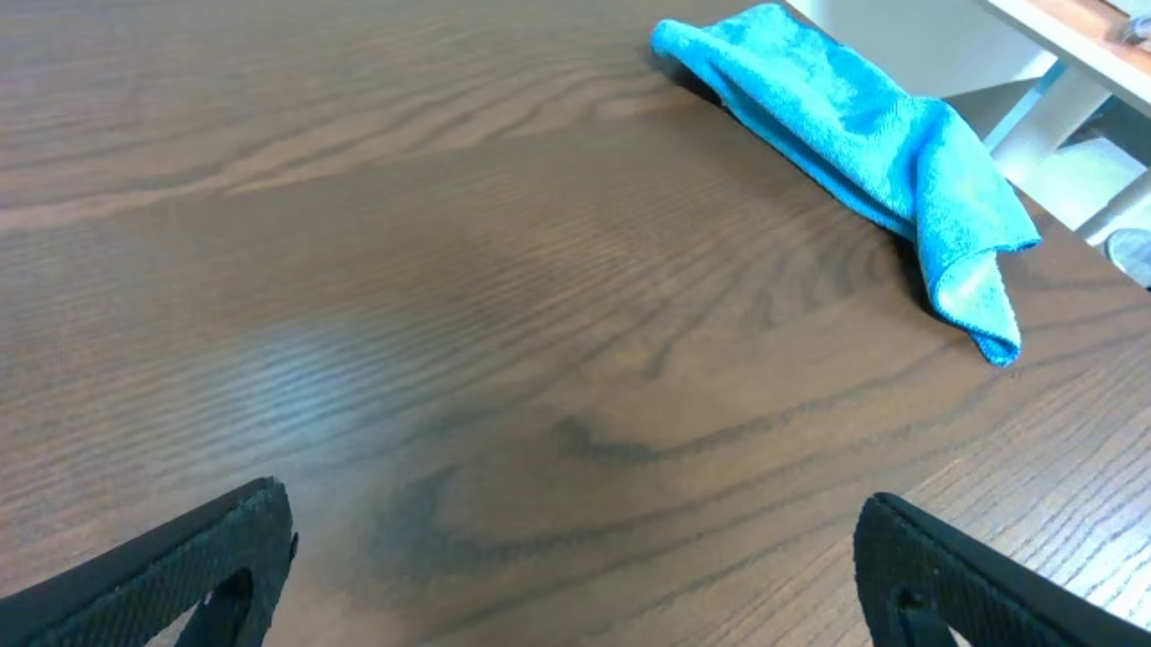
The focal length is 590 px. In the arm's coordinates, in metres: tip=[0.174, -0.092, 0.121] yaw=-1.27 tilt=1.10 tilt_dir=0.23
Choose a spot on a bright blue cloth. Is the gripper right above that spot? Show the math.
Bright blue cloth: pixel (846, 133)
Where the gripper would land: below the image
Offset right in the image ≈ 0.184 m
Offset up in the image ≈ 0.287 m
Image right, in the arm's axes = (cos(yaw), sin(yaw)) = (cos(-1.27), sin(-1.27)) = (0.296, -0.955)
Image up, in the arm's axes = (-sin(yaw), cos(yaw)) = (0.955, 0.296)
Move = offset right * image right + offset up * image up = 0.184 * (0.296, -0.955) + 0.287 * (0.955, 0.296) = (0.329, -0.091) m
New position = tip + move = (0.174, -0.092) + (0.329, -0.091) = (0.503, -0.183) m
Distance to move = sqrt(0.329^2 + (-0.091)^2) = 0.341 m
Lined up (within 0.02 m)? 0.341 >= 0.02, so no
